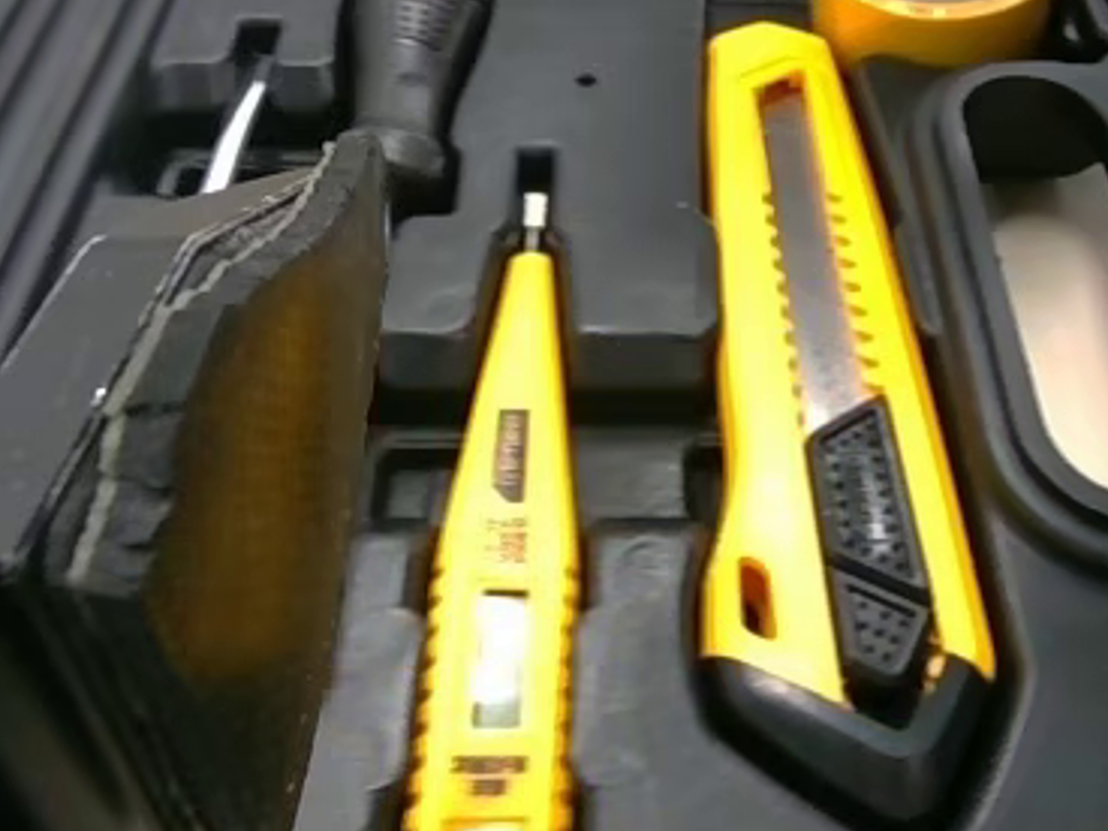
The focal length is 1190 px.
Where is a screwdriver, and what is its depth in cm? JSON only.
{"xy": [486, 829], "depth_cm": 12.9}
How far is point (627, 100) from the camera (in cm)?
21.3
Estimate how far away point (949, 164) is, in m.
0.193
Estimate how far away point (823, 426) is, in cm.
16.4
